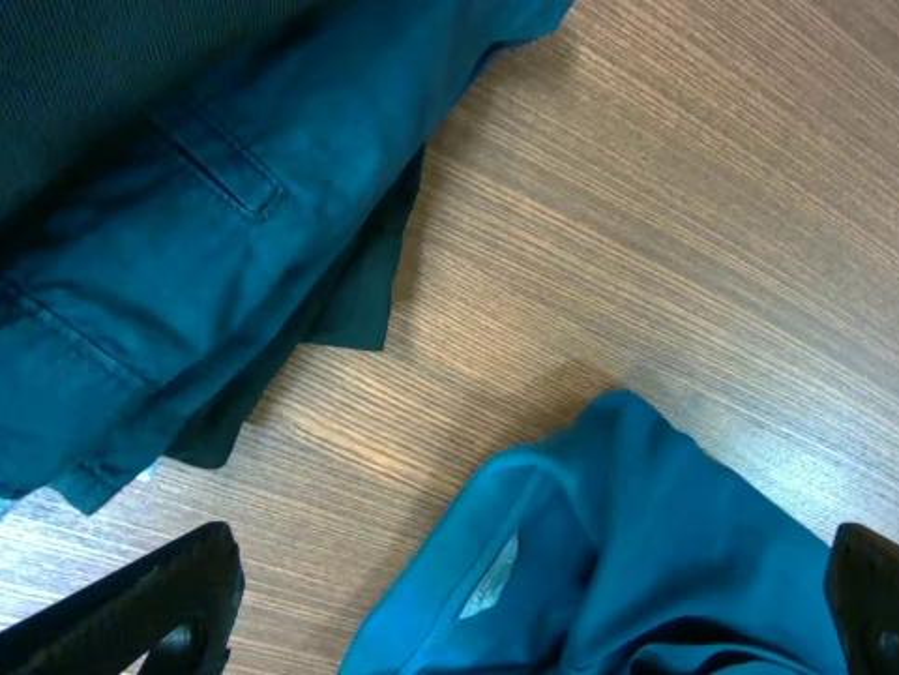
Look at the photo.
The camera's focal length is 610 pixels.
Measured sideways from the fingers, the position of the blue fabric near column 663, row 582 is 54 mm to the right.
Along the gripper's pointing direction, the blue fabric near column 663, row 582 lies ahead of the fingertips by 115 mm.
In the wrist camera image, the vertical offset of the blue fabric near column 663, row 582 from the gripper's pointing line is 133 mm down.
